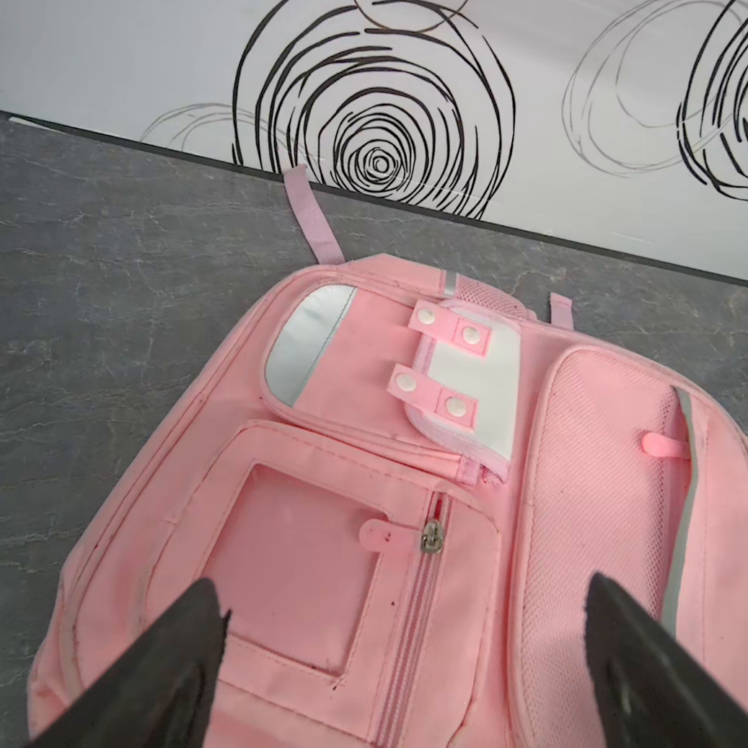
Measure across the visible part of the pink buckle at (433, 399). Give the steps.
Actual size ≈ 5.5 cm
Edges: (390, 378), (475, 419)
Size in pixels = √((475 - 390)² + (419 - 378)²) = 94 px
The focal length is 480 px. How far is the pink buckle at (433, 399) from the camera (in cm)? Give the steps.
Depth = focal length · actual size / size in pixels = 480 · 5.5 / 94 = 28.1 cm
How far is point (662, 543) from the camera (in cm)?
27.4
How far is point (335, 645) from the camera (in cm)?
21.2
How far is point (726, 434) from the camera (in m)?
0.316
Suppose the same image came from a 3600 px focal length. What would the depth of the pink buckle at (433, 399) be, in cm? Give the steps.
Depth = focal length · actual size / size in pixels = 3600 · 5.5 / 94 = 210.6 cm
